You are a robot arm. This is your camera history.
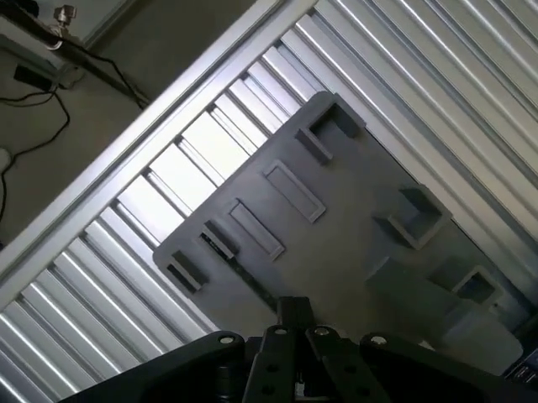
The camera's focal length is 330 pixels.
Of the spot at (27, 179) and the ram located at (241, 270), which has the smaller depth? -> the ram located at (241, 270)
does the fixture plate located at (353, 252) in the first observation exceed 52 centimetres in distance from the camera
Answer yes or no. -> no
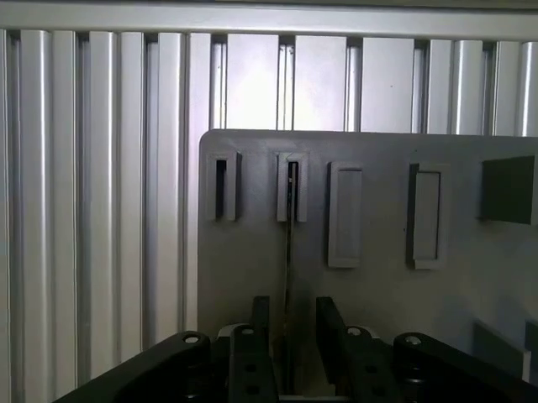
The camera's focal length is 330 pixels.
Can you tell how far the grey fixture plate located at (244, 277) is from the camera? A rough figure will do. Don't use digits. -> nineteen centimetres
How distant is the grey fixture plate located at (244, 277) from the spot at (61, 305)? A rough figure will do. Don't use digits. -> eleven centimetres
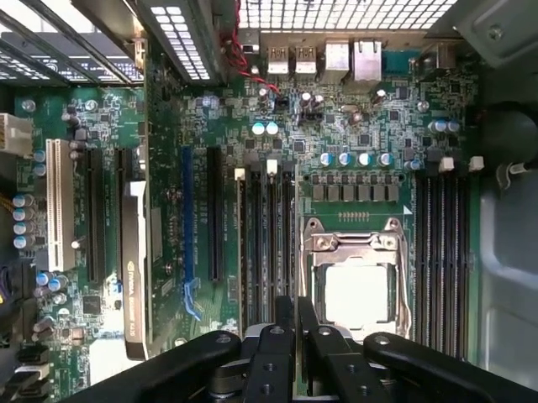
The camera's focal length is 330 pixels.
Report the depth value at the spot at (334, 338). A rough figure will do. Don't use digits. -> eleven centimetres
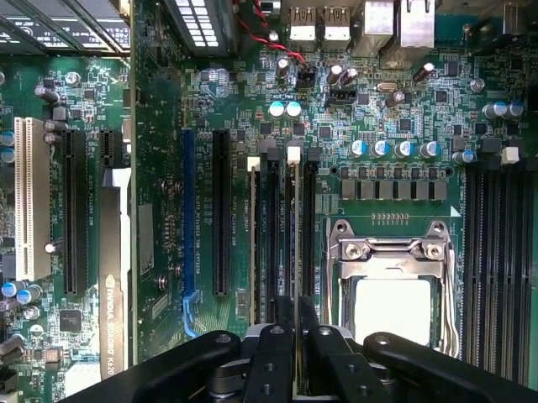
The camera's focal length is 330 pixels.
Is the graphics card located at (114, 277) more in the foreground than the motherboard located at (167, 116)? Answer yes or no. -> yes
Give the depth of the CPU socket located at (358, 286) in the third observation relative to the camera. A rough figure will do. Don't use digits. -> twenty-three centimetres
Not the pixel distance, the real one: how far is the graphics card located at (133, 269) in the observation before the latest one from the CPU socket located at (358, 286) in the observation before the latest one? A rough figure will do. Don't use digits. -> fourteen centimetres
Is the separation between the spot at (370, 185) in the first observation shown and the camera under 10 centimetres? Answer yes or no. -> no
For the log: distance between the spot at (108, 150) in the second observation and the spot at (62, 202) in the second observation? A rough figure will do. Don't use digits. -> four centimetres
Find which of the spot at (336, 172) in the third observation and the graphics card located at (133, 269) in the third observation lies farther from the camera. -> the spot at (336, 172) in the third observation
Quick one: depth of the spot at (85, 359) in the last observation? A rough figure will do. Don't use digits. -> nineteen centimetres
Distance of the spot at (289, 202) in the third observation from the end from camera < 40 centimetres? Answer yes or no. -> yes
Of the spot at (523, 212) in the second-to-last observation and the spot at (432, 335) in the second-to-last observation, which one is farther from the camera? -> the spot at (432, 335) in the second-to-last observation
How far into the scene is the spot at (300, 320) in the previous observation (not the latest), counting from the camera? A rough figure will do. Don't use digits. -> thirteen centimetres
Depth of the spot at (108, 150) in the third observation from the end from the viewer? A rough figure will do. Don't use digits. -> nineteen centimetres
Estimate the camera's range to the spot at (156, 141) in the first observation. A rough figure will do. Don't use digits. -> twenty-nine centimetres
